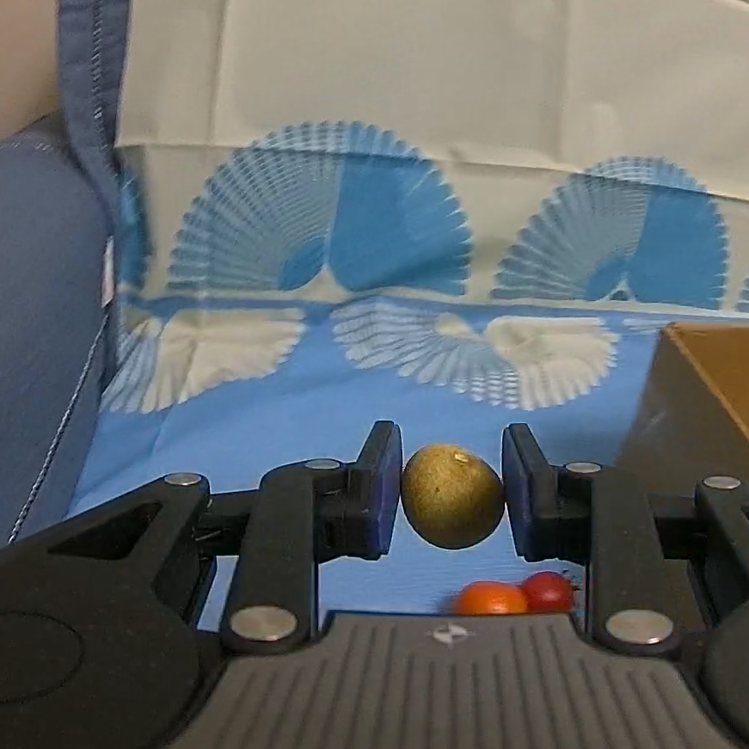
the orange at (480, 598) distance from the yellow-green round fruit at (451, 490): 21 cm
